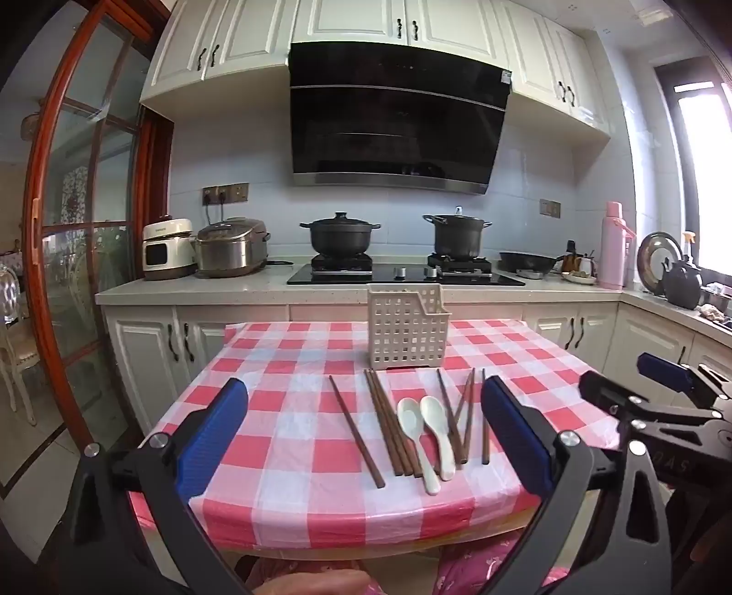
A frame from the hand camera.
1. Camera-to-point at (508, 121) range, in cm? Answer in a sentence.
The distance between the lens and the point at (508, 121) is 118.8 centimetres.
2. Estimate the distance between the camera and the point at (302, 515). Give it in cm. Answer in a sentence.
The point at (302, 515) appears at a camera distance of 21.2 centimetres.
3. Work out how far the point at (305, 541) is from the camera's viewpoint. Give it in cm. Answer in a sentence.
The z-distance from the camera to the point at (305, 541) is 20.4 centimetres.
